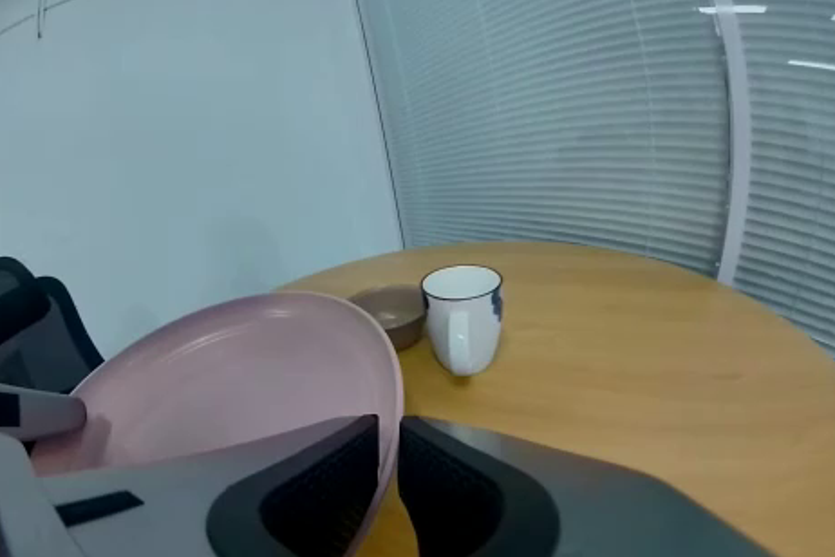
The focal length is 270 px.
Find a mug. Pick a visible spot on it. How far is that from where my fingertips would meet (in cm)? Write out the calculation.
Where the fingertips would meet: pixel (382, 405), depth ≈ 10.7 cm
Mug: pixel (454, 333), depth ≈ 21.3 cm
Ahead = object depth − fingertip depth = 21.3 − 10.7 = 10.6 cm
Right of the fingertips ≈ 5.1 cm
Down from the fingertips ≈ -0.8 cm
Straight-line distance = √(ahead² + right² + down²) = √(10.6² + 5.1² + (-0.8)²) = 11.8 cm
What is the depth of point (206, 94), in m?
0.801
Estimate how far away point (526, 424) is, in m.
0.183
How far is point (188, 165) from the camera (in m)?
0.846
